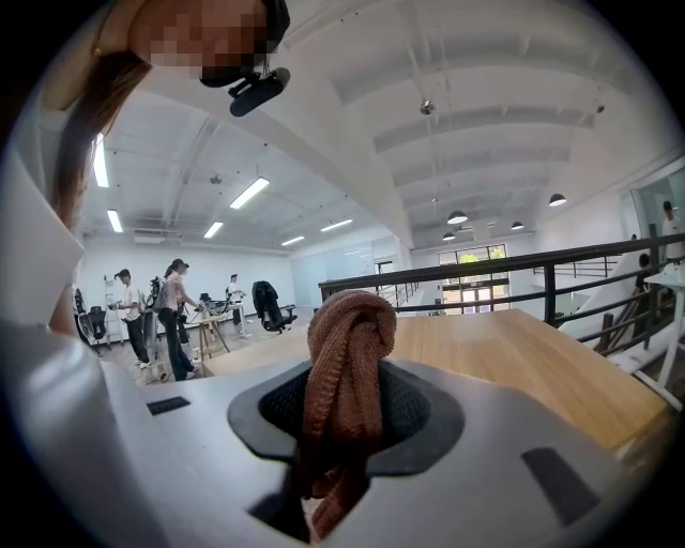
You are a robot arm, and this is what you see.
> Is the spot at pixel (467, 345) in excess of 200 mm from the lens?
Yes
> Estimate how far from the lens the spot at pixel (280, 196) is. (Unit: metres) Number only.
4.215
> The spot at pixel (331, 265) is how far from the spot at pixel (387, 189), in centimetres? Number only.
368.5
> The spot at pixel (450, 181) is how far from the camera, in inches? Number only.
148.0
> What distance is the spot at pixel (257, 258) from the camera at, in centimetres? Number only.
634.8
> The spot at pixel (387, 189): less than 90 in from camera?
No
